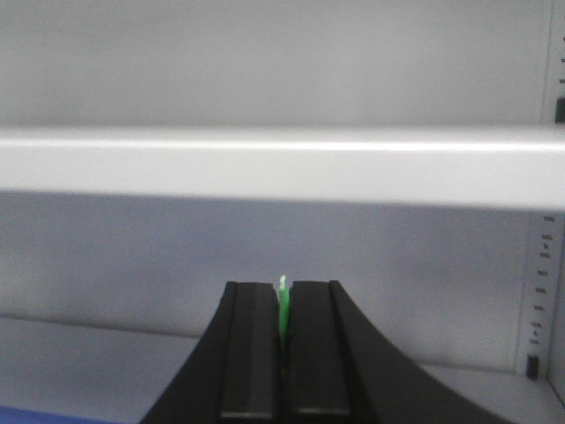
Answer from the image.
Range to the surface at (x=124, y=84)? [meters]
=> 0.526 m
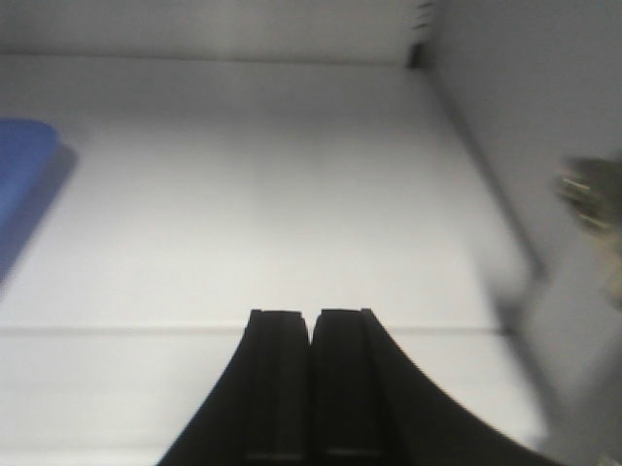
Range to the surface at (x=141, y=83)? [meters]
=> 0.434 m
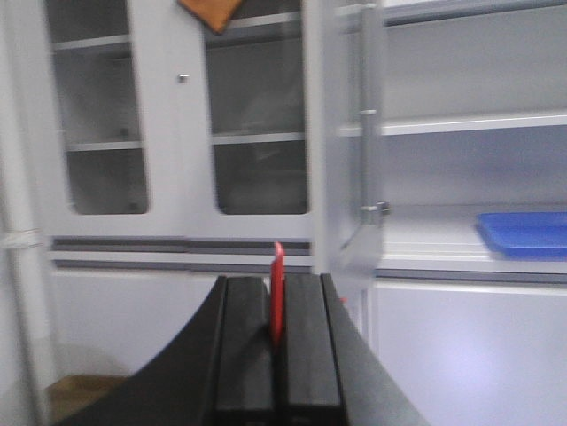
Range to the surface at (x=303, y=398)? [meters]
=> 0.071 m
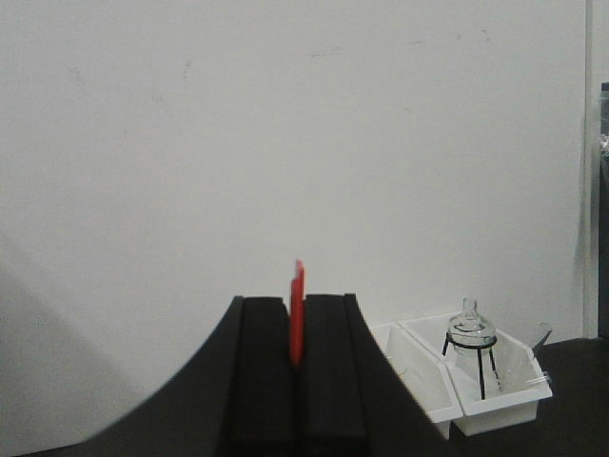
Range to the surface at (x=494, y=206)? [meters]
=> 0.942 m
